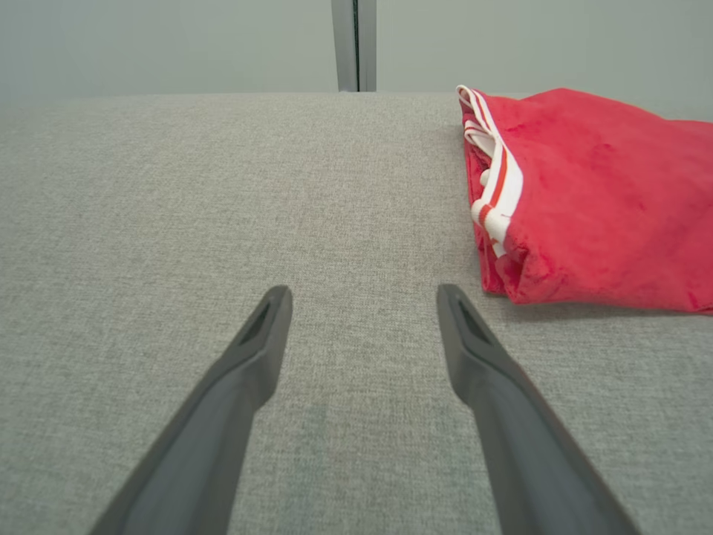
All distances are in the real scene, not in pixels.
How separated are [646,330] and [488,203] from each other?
0.086 meters

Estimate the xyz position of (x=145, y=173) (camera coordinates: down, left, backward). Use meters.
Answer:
(-0.065, 0.147, -0.252)

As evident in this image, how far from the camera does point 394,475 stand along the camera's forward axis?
0.415 ft

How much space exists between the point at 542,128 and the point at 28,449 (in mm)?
308

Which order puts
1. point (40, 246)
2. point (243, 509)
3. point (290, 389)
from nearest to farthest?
point (243, 509)
point (290, 389)
point (40, 246)

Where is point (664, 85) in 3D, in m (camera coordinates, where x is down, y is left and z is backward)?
(-0.320, -0.542, -0.633)

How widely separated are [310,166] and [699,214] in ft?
0.698

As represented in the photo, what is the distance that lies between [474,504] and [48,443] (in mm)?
158

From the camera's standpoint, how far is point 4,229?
0.216m

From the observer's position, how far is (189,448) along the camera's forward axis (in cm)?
6.2

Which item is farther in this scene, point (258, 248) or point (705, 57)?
point (705, 57)

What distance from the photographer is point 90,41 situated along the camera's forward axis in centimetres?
68.6

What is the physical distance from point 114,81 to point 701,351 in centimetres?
97.0

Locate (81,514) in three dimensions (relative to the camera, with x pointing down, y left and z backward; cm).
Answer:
(8.6, 9.6, -12.2)

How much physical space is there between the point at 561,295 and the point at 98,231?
24.4cm

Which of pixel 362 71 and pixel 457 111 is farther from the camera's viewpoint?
pixel 362 71

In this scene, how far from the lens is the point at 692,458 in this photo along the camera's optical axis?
126 mm

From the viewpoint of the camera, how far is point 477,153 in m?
0.238

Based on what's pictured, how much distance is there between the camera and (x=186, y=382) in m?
0.148

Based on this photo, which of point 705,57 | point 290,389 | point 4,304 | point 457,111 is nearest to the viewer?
point 290,389

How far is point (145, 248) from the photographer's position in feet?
0.650

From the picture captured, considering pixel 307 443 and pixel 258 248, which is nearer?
pixel 307 443

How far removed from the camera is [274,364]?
0.289ft
